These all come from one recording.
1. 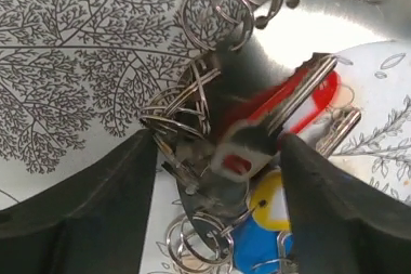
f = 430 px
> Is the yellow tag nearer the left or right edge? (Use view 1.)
right
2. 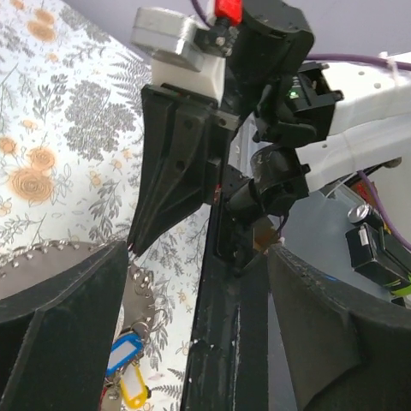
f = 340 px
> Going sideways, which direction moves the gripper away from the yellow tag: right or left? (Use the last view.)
right
